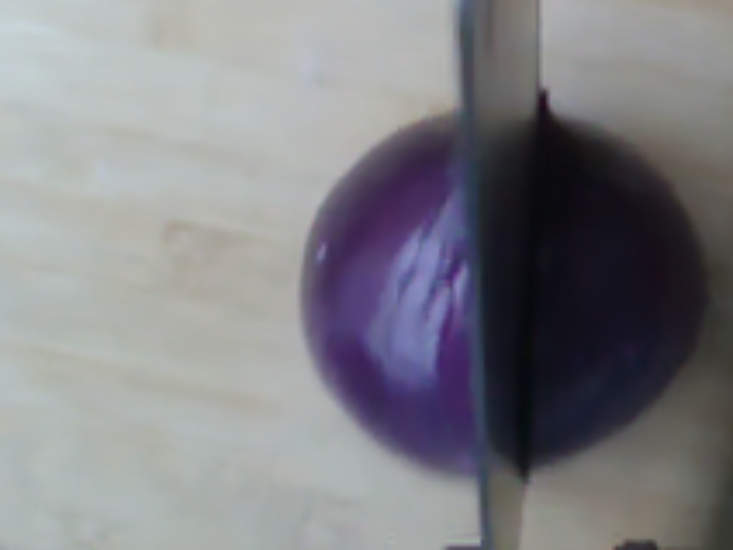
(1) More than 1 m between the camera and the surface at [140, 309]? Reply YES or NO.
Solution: NO
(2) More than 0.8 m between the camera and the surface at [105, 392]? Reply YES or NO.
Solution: NO
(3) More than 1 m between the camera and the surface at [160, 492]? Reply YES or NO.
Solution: NO
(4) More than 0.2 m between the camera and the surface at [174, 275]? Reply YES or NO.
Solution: YES
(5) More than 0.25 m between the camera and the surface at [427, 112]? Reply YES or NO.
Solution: YES
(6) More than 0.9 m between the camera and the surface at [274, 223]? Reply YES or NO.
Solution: NO
